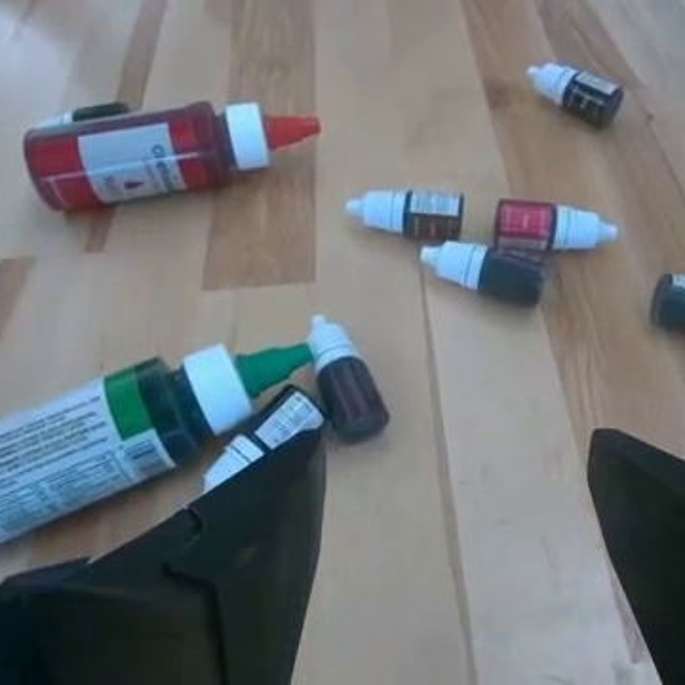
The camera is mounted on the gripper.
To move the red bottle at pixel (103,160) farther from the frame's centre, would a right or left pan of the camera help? right
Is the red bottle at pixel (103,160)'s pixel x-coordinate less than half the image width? yes
